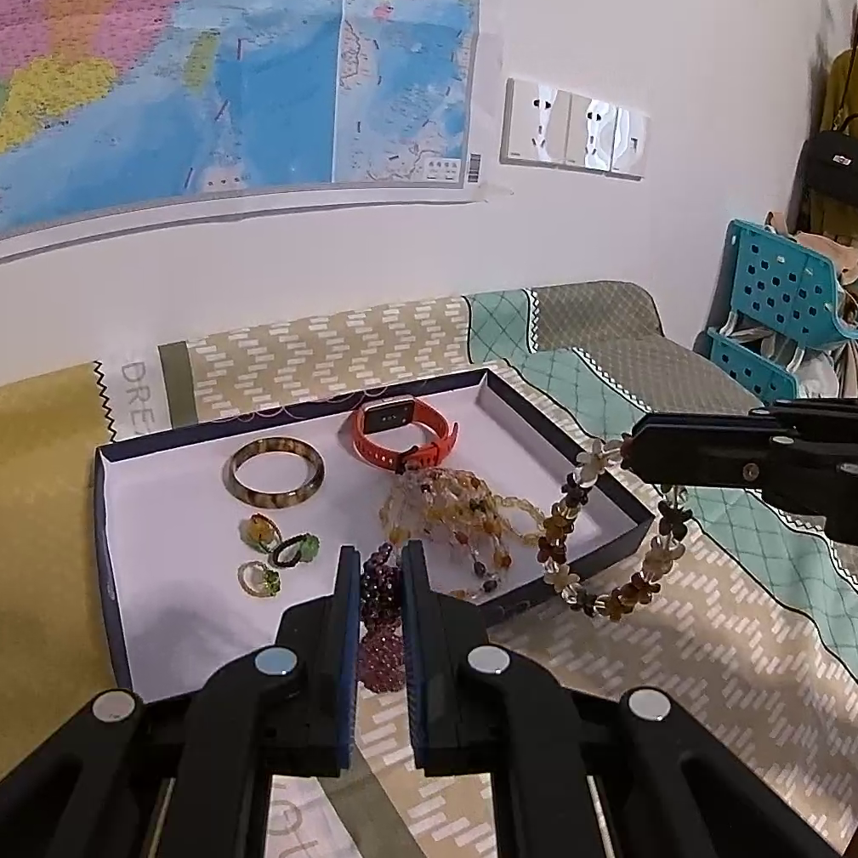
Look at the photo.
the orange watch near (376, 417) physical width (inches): 3
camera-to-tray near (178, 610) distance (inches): 10
